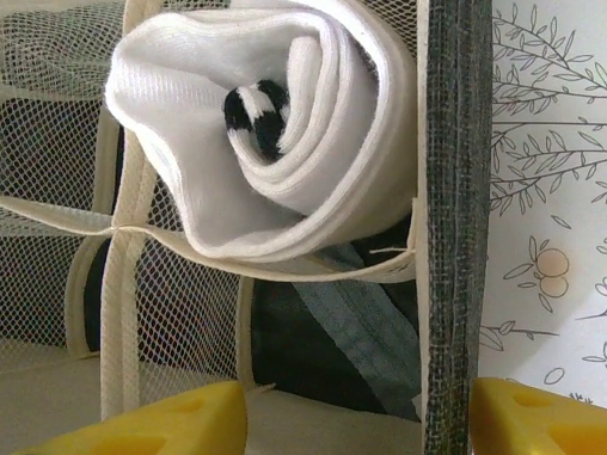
how far to the white sock @ (313, 141) from gripper tips in each direction
(in cm) Number only. Positive means left and up and forward. (+0.9, +4.7, +2.4)
